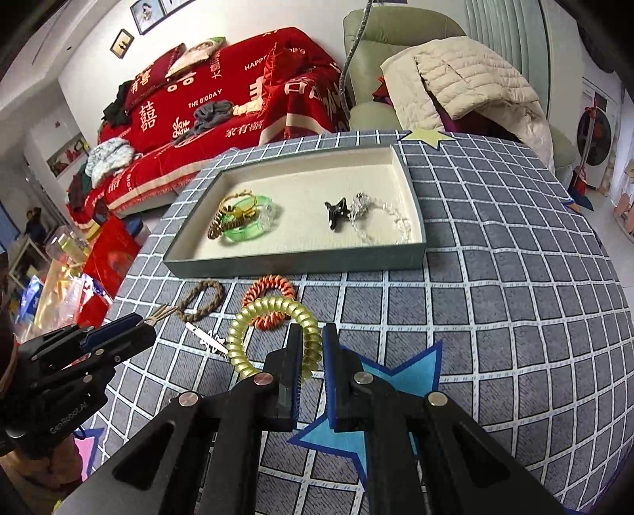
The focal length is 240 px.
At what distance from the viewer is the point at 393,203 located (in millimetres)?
277

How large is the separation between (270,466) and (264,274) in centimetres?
18.2

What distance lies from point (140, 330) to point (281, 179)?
0.308m

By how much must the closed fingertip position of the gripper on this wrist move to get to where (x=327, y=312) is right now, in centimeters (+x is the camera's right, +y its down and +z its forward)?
(1.4, 0.0, 8.1)

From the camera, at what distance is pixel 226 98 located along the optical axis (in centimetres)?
126.6

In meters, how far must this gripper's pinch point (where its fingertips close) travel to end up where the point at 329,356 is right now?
0.042

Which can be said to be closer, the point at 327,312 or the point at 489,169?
the point at 327,312

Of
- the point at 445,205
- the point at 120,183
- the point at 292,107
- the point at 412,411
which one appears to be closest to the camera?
the point at 412,411

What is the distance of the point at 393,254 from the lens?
0.202 m

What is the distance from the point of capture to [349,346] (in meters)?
0.186

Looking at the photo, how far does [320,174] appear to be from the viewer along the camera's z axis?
1.156ft

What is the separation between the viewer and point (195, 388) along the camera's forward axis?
0.188 metres

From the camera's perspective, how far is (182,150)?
1.102m

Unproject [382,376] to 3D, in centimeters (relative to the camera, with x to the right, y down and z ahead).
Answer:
(5.4, 7.9, 16.4)

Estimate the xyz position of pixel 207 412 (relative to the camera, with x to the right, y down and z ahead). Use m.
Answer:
(-0.032, 0.044, 0.061)

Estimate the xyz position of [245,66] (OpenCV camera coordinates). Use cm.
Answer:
(-41.8, -132.7, 112.8)

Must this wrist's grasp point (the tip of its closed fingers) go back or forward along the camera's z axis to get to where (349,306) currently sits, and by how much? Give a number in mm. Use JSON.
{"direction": "forward", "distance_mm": 79}

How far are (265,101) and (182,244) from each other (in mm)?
1049

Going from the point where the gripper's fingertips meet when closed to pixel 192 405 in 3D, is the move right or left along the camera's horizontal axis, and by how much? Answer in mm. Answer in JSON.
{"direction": "left", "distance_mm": 36}

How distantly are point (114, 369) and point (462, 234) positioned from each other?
332 mm

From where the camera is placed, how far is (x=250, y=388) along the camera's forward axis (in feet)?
0.227

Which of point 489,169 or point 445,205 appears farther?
point 489,169

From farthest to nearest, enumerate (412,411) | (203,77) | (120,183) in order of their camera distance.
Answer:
(120,183)
(203,77)
(412,411)

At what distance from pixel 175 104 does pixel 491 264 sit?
2.085 meters

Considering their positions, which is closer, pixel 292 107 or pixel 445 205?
pixel 445 205

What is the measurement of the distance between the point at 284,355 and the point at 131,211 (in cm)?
206.6

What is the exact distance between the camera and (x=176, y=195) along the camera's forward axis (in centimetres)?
134.7
